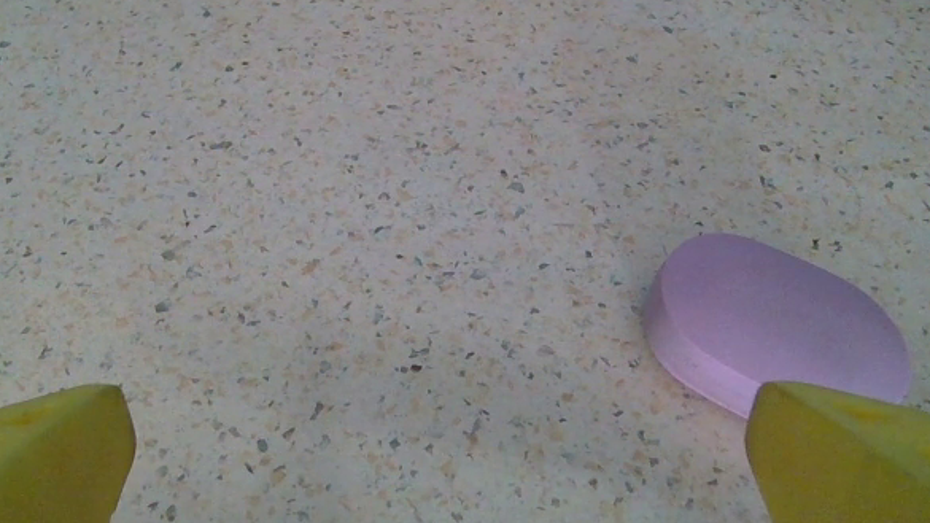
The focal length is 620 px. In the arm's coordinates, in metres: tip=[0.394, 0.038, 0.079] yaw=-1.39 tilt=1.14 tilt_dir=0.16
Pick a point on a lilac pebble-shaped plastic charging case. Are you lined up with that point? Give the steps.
Lilac pebble-shaped plastic charging case: pixel (776, 331)
Going straight down, the gripper lands at: (426, 514)
Error right in the image ≈ 0.085 m
Error up in the image ≈ 0.034 m
Image right, in the arm's axes = (cos(yaw), sin(yaw)) = (cos(-1.39), sin(-1.39)) = (0.180, -0.984)
Image up, in the arm's axes = (-sin(yaw), cos(yaw)) = (0.984, 0.180)
Move = error right * image right + error up * image up = 0.085 * (0.180, -0.984) + 0.034 * (0.984, 0.180) = (0.049, -0.078) m
New position = tip + move = (0.394, 0.038) + (0.049, -0.078) = (0.443, -0.040) m
Length of the move = sqrt(0.049^2 + (-0.078)^2) = 0.092 m
Lined up (within 0.02 m)? 0.092 >= 0.02, so no
